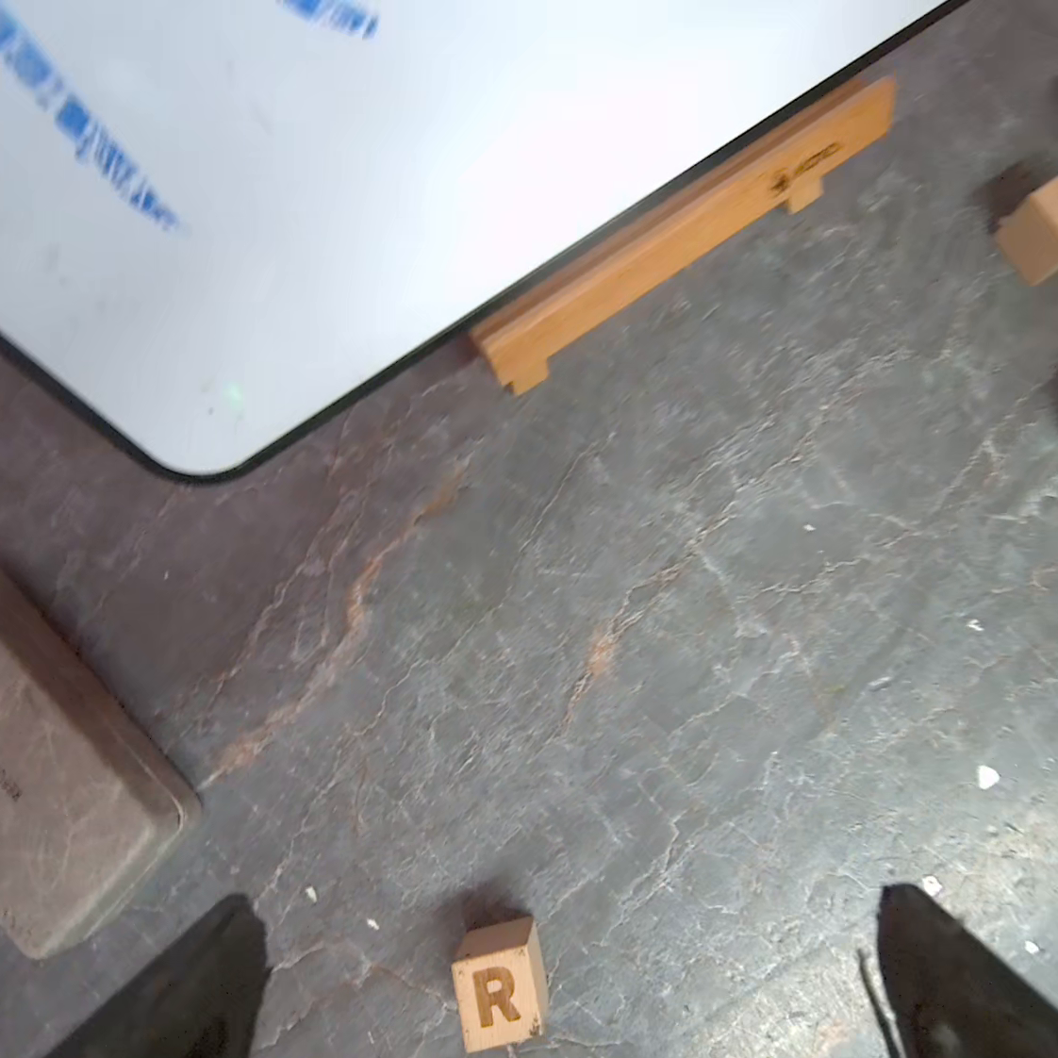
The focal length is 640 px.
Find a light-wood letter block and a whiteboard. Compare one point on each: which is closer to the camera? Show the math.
Light-wood letter block: at (498, 968), depth: about 23.5 cm
Whiteboard: at (215, 194), depth: about 18.3 cm
Comparison: 18.3 < 23.5
Closer to the camera: whiteboard
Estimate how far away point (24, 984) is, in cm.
26.9
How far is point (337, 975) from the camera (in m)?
0.27
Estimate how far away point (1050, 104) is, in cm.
31.1
